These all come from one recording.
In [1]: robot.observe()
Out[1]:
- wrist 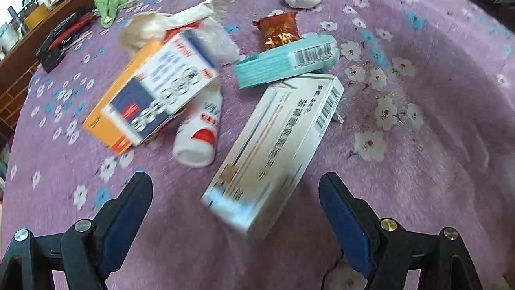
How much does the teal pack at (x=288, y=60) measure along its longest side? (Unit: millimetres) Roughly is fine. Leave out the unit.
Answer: 74
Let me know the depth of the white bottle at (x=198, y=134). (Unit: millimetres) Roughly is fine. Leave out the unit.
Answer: 164
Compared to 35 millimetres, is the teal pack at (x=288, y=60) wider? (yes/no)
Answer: no
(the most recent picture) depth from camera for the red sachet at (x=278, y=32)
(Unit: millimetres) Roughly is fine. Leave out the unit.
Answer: 210
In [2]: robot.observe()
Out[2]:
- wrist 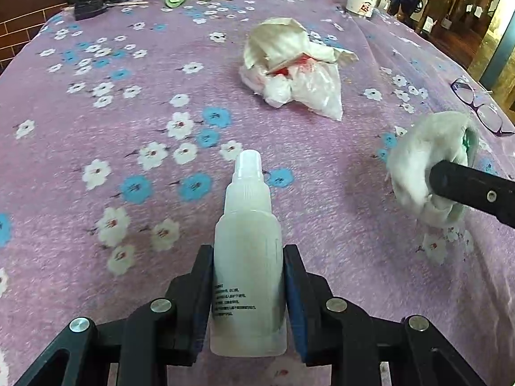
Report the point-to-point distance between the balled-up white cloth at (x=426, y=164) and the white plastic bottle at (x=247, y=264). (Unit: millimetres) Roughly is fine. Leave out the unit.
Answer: 106
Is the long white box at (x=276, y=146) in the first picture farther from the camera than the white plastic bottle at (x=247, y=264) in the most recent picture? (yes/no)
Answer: yes
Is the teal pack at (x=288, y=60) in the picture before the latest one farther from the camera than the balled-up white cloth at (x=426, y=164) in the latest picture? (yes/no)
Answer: yes
